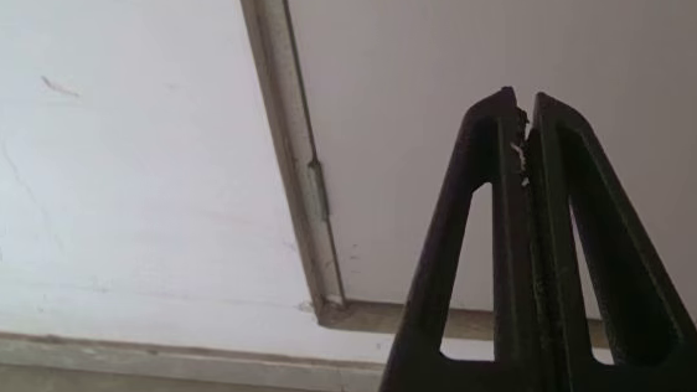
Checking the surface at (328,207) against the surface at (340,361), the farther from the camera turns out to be the surface at (340,361).
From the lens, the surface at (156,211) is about 101 centimeters away.
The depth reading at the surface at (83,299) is 121 centimeters.
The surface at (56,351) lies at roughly 132 centimeters from the camera.
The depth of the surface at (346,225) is 102 centimeters.
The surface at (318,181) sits 96 centimeters from the camera.
